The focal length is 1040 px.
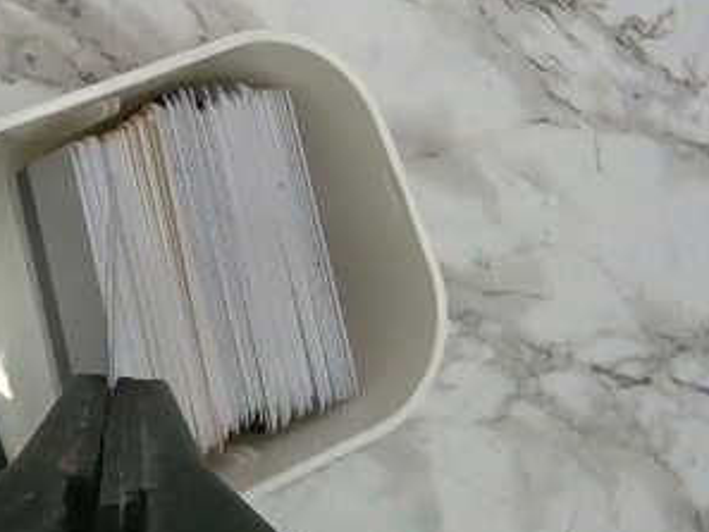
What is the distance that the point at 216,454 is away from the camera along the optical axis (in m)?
0.257

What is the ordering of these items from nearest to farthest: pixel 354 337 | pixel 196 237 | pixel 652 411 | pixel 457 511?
1. pixel 196 237
2. pixel 354 337
3. pixel 457 511
4. pixel 652 411

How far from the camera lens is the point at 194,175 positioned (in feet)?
0.844

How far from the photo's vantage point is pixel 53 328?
0.925ft

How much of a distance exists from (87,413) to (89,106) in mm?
135

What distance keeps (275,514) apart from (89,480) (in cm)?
23.7

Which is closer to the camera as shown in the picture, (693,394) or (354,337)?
(354,337)

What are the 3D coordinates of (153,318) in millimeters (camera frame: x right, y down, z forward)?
(-49, 13, 249)

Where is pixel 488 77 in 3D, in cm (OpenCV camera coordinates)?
(4.6, -6.8, 39.1)

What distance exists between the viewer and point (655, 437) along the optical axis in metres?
0.421

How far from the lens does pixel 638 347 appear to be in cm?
42.0

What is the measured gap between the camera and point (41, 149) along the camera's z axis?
0.881 ft

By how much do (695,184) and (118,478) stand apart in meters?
0.383

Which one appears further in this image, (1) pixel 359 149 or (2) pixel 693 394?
(2) pixel 693 394

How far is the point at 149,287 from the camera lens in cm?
24.9

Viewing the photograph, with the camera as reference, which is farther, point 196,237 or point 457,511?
point 457,511

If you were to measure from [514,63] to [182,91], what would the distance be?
0.573ft

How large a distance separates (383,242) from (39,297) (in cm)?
9.7

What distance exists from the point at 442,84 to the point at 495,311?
0.083 meters

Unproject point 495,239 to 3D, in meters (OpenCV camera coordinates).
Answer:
(0.048, -0.009, 0.387)

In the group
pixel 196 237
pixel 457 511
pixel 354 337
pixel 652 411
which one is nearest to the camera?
pixel 196 237

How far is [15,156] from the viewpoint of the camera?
26.8cm

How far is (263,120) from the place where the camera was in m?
0.266
